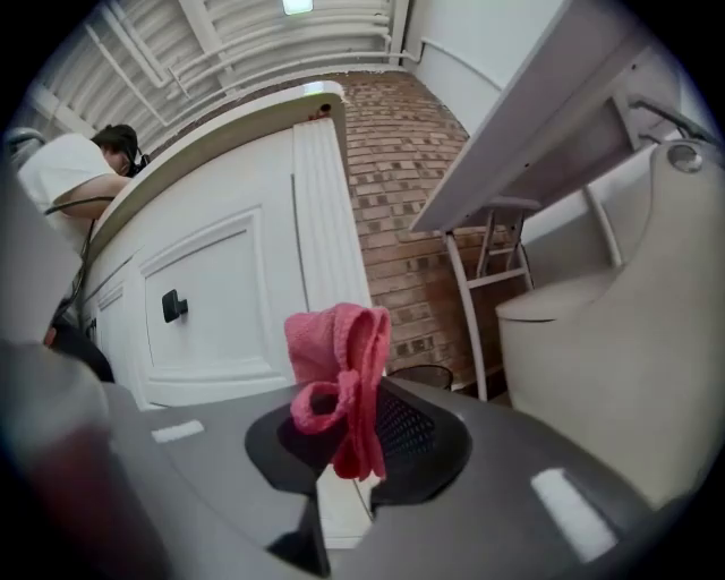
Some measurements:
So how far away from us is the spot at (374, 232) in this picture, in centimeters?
about 65.7 cm
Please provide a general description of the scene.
A folded pink cloth is held up in front of the camera by a dark gripper, beside white cabinetry with a black knob. A brick wall stands in the background, with a smooth, pale, curved object and a tilted white panel on the right. A person with dark hair and a white top is partly visible on the left, beneath a white ceiling with exposed pipes.
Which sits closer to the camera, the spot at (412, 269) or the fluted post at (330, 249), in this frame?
the fluted post at (330, 249)
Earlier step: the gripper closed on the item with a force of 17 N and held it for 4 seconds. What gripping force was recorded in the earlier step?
The recorded gripping force was 17 N.
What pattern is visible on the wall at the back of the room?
Rows of bricks
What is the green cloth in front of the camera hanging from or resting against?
The cloth is pink rather than green, and it is at the dark gripper.
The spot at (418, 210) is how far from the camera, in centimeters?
about 67.9 cm
